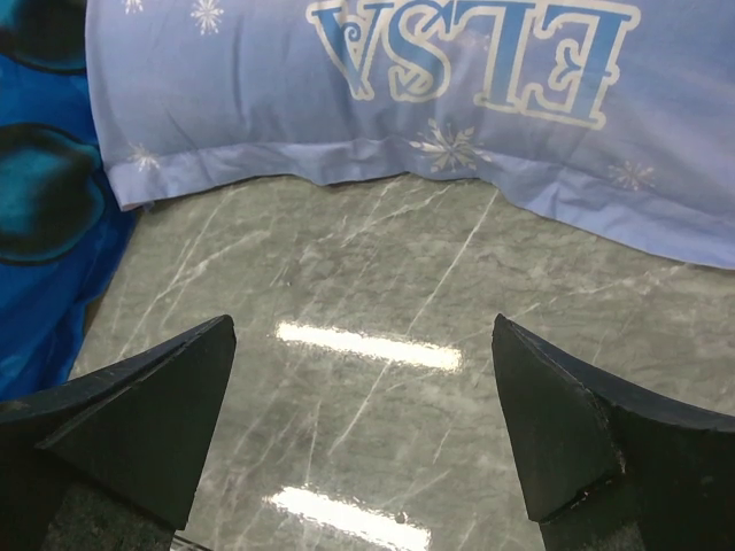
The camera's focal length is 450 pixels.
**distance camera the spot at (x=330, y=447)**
Approximately 39.8 centimeters.

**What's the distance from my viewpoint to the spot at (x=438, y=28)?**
The depth is 32.0 centimeters.

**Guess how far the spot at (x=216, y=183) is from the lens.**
Looks like 53.6 centimeters.

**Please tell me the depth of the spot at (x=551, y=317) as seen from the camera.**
37.5 centimeters from the camera.

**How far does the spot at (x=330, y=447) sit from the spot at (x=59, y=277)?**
My estimate is 37.3 centimeters.

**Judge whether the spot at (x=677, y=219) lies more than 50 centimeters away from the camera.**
Nope.

